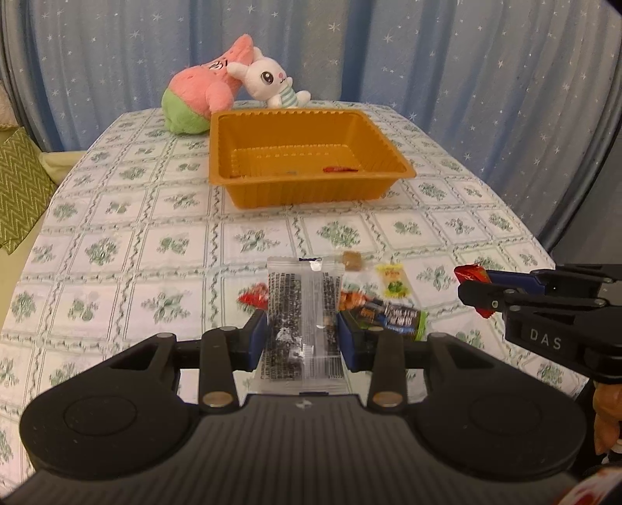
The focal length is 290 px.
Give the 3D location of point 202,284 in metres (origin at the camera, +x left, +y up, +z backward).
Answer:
(0.105, -0.039, -0.287)

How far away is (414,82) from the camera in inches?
30.47

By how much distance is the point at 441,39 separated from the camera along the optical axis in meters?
0.67

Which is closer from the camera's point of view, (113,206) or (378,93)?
(113,206)

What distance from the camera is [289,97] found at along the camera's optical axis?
0.56 metres

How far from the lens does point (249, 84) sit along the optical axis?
19.87 inches

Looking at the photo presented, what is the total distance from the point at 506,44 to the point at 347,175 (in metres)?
0.83

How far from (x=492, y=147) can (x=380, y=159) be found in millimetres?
702

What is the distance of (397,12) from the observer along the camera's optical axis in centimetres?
60.2

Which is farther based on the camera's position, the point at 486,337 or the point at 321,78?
the point at 321,78

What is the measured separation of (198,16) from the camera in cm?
66.2

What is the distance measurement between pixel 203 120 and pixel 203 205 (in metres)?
0.22

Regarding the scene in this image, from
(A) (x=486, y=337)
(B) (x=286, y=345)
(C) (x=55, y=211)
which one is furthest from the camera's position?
(C) (x=55, y=211)

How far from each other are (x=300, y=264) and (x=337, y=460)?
0.414 feet

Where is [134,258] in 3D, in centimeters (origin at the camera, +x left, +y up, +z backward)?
(19.8, -1.4, -29.9)

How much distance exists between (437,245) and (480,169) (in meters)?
0.76

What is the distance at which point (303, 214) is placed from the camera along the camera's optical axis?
37.9cm

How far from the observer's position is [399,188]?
45.1cm

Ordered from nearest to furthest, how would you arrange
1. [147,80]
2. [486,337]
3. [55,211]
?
[486,337] < [55,211] < [147,80]

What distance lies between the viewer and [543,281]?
0.15 meters

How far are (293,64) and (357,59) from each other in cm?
19.8

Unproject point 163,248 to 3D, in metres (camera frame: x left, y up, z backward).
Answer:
(0.166, -0.003, -0.315)

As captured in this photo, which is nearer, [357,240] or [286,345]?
[286,345]
